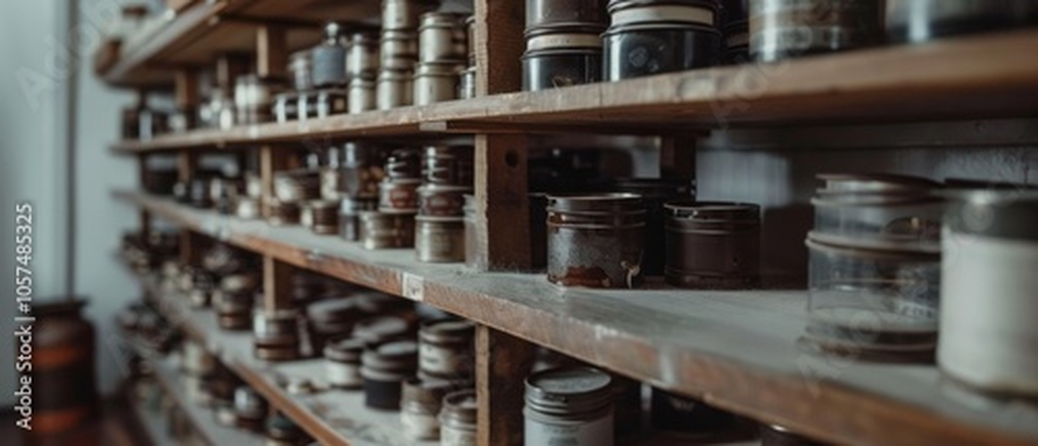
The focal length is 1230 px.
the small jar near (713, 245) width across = 3 inches
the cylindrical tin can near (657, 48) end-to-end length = 4 inches
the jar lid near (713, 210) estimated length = 3 inches
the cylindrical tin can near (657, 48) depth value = 38 inches
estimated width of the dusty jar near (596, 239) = 3 inches
